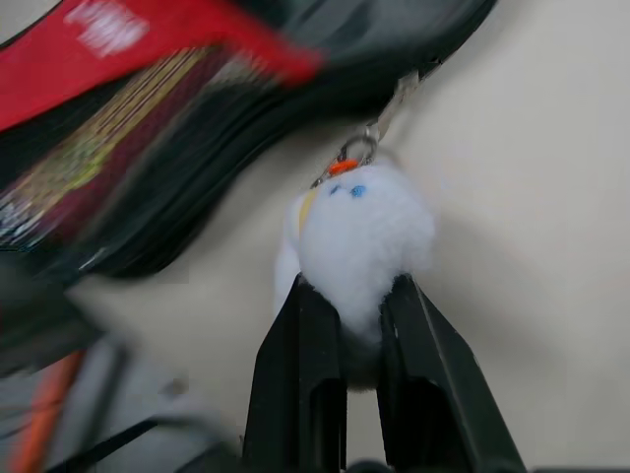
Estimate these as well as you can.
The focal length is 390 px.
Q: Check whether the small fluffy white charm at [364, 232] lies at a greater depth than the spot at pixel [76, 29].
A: nope
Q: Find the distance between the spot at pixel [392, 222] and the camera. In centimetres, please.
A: 7.2 cm
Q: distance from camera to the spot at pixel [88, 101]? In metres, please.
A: 0.164 m
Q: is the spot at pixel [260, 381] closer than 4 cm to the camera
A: nope
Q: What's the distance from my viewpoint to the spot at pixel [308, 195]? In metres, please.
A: 0.088 m
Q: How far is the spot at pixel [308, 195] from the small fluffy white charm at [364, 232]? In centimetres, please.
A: 2.2 cm
